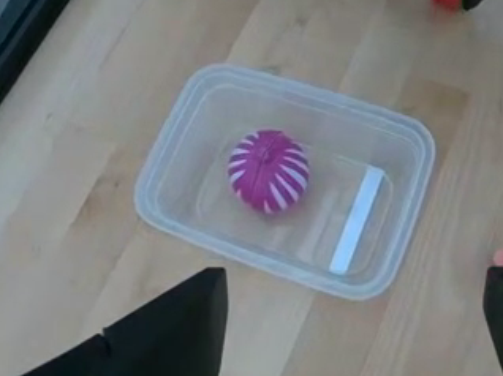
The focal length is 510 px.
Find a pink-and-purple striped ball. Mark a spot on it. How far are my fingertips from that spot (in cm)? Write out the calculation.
Where the fingertips would meet: at (361, 294), depth ≈ 11.0 cm
Pink-and-purple striped ball: at (269, 168), depth ≈ 32.9 cm
Forward = object depth - fingertip depth = 32.9 - 11.0 = 21.9 cm
Right of the fingertips ≈ -3.9 cm
Down from the fingertips ≈ -4.3 cm
Distance = √(forward² + right² + down²) = √(21.9² + (-3.9)² + (-4.3)²) = 22.7 cm
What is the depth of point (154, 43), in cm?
42.3
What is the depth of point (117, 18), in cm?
43.4
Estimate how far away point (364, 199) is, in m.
0.365
